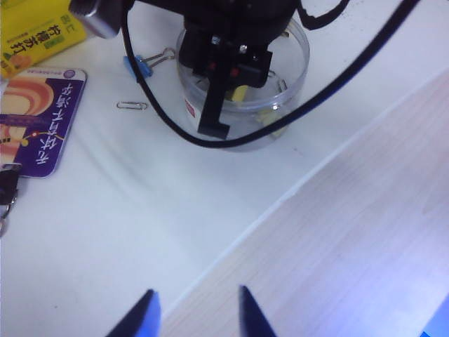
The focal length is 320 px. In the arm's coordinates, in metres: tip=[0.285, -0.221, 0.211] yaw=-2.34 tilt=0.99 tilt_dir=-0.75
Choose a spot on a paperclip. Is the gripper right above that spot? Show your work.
Paperclip: at (133, 105)
Going straight down, the gripper lands at: (225, 323)
Offset right in the picture: about -0.084 m
Offset up in the picture: about 0.175 m
Picture right, in the arm's axes = (cos(yaw), sin(yaw)) = (cos(-2.34), sin(-2.34)) = (-0.696, -0.718)
Picture up, in the arm's axes = (-sin(yaw), cos(yaw)) = (0.718, -0.696)
Move = offset right * picture right + offset up * picture up = -0.084 * (-0.696, -0.718) + 0.175 * (0.718, -0.696) = (0.184, -0.061) m
Goal = tip + move = (0.285, -0.221) + (0.184, -0.061) = (0.469, -0.282) m
Distance to move = sqrt(0.184^2 + (-0.061)^2) = 0.194 m
Lined up (within 0.02 m)? 0.194 >= 0.02, so no
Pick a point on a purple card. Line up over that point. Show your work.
Purple card: at (41, 97)
Going straight down, the gripper lands at: (225, 323)
Offset right in the picture: about -0.166 m
Offset up in the picture: about 0.177 m
Picture right, in the arm's axes = (cos(yaw), sin(yaw)) = (cos(-2.34), sin(-2.34)) = (-0.696, -0.718)
Picture up, in the arm's axes = (-sin(yaw), cos(yaw)) = (0.718, -0.696)
Move = offset right * picture right + offset up * picture up = -0.166 * (-0.696, -0.718) + 0.177 * (0.718, -0.696) = (0.243, -0.004) m
Goal = tip + move = (0.285, -0.221) + (0.243, -0.004) = (0.528, -0.225) m
Distance to move = sqrt(0.243^2 + (-0.004)^2) = 0.243 m
Already lined up (within 0.02 m)? 0.243 >= 0.02, so no
